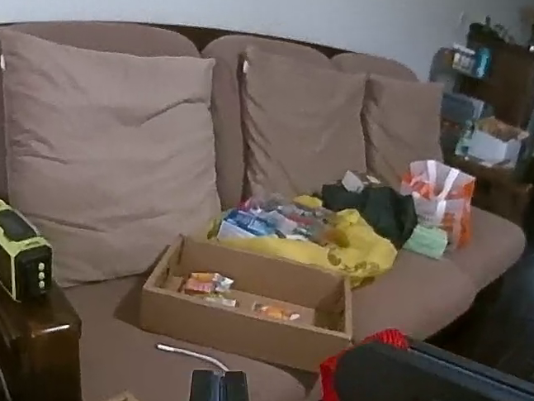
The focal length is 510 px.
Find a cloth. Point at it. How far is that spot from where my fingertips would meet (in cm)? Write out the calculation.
Where the fingertips would meet: pixel (215, 387), depth ≈ 13.1 cm
Cloth: pixel (392, 212), depth ≈ 137.6 cm
Forward = object depth − fingertip depth = 137.6 − 13.1 = 124.5 cm
Right of the fingertips ≈ 49.7 cm
Down from the fingertips ≈ -15.1 cm
Straight-line distance = √(forward² + right² + down²) = √(124.5² + 49.7² + (-15.1)²) = 134.9 cm
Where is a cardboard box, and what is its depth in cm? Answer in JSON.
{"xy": [318, 336], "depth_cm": 83.9}
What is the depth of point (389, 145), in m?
1.737
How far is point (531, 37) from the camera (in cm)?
302.3
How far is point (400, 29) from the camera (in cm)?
212.3
